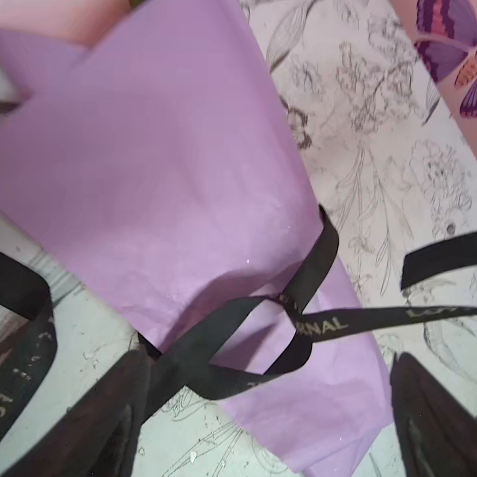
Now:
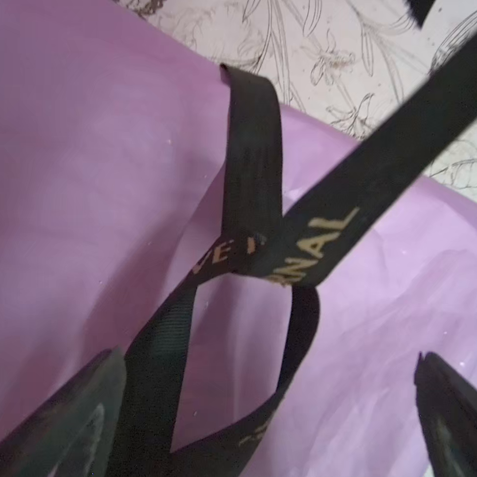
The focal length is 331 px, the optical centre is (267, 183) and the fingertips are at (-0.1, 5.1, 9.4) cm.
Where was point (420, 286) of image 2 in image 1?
[341, 387]
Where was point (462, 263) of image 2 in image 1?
[366, 394]
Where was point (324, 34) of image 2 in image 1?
[367, 227]
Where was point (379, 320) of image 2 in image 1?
[316, 387]
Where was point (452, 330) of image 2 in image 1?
[344, 421]
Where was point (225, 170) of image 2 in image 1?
[303, 258]
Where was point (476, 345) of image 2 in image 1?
[350, 438]
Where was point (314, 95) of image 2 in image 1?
[345, 253]
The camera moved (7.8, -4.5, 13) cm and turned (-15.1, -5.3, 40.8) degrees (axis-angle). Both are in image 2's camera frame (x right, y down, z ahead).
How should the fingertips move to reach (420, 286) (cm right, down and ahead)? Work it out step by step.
Match in image 1: (341, 387)
Lens distortion: small, but non-square pixels can throw off triangulation
Depth by eye ≈ 15.8 cm
Right of the camera ≈ 7.3 cm
Down from the camera ≈ 4.6 cm
Offset = (right, down, depth) - fingertips = (7.3, 4.6, 15.8) - (-0.1, 5.1, 9.4) = (7.4, -0.5, 6.4) cm
If I closed now, would that point be between the fingertips? no
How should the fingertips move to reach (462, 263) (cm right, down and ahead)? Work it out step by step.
Match in image 1: (366, 394)
Lens distortion: small, but non-square pixels can throw off triangulation
Depth by eye ≈ 16.4 cm
Right of the camera ≈ 9.7 cm
Down from the camera ≈ 3.7 cm
Offset = (right, down, depth) - fingertips = (9.7, 3.7, 16.4) - (-0.1, 5.1, 9.4) = (9.8, -1.4, 7.0) cm
If I closed now, would that point be between the fingertips? no
